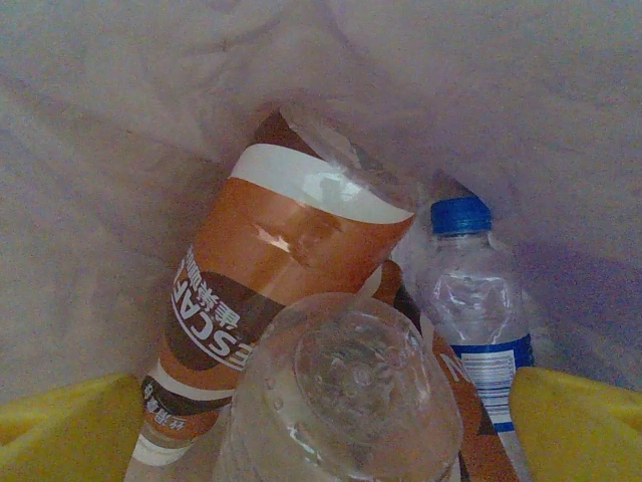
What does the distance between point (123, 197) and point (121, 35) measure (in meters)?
0.063

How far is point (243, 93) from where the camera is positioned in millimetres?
108

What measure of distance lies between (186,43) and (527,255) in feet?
0.616

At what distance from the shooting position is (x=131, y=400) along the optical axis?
0.090 m

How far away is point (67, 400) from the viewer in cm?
7.6

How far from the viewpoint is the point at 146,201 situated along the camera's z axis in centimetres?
13.4

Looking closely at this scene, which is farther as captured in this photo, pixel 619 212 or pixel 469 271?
pixel 469 271

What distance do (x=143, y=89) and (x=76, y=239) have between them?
6.7 cm

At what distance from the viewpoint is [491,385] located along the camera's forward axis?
7.03 inches

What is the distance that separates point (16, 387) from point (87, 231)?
0.057 metres

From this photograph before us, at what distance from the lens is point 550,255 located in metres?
0.184

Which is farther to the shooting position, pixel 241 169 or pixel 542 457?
pixel 241 169

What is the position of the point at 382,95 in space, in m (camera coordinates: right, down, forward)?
(0.017, -0.042, 0.113)

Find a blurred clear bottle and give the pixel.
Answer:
[346, 393]

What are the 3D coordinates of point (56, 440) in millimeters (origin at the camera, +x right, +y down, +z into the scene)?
(-45, 34, 66)

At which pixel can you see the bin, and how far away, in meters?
(121, 121), 0.097 meters

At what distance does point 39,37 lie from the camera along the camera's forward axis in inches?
2.69

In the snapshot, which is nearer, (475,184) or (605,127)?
(605,127)

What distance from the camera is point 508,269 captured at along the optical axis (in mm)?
208
